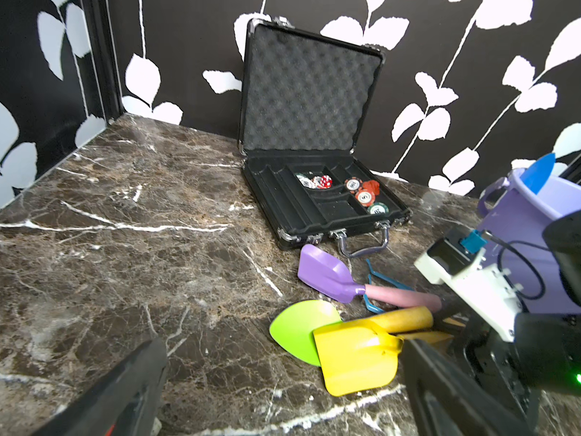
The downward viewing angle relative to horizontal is 39 deg.
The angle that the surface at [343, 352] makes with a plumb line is 69 deg.
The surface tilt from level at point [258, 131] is 81 deg.
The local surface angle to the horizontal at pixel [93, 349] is 0 deg.
